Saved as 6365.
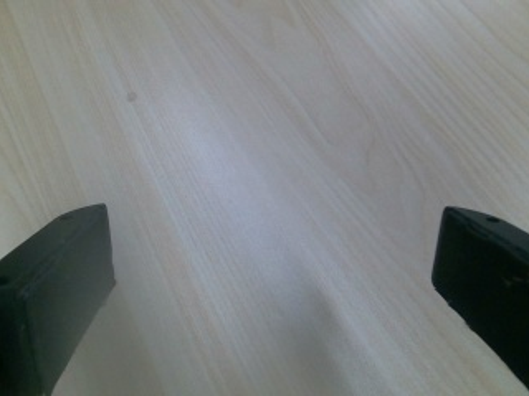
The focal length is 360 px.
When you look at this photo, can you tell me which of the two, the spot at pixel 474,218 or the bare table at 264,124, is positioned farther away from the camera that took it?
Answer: The bare table at 264,124
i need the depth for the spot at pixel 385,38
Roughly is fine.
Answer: 0.22 metres
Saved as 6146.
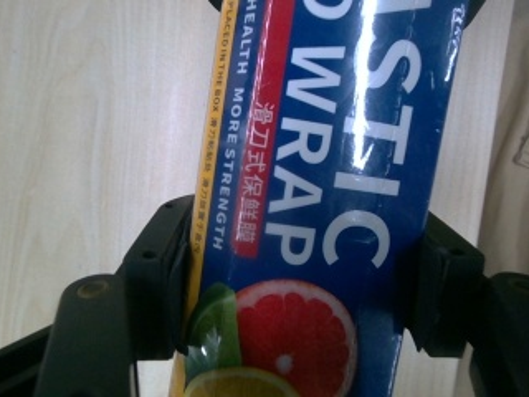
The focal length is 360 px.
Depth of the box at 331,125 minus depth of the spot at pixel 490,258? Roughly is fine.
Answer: -0.19 metres
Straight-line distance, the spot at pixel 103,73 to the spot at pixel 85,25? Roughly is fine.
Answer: 0.03 metres
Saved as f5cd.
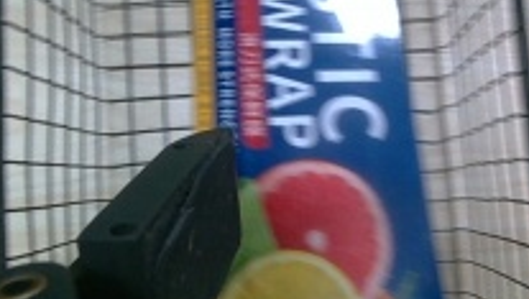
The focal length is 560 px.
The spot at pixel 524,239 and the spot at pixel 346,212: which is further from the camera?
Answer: The spot at pixel 524,239
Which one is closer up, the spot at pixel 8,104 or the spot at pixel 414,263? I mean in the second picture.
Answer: The spot at pixel 414,263
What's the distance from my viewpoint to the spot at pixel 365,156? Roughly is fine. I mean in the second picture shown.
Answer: 0.07 metres
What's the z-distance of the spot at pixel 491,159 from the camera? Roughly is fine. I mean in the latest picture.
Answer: 0.23 metres
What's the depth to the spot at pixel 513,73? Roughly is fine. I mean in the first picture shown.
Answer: 0.22 metres
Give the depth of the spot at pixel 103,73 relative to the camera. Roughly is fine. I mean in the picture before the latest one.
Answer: 0.20 metres
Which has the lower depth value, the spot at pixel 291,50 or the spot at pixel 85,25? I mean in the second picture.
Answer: The spot at pixel 291,50
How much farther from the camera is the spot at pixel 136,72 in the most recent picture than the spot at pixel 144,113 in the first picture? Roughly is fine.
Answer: 0.05 metres
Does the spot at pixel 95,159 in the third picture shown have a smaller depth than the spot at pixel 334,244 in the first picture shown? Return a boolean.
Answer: False
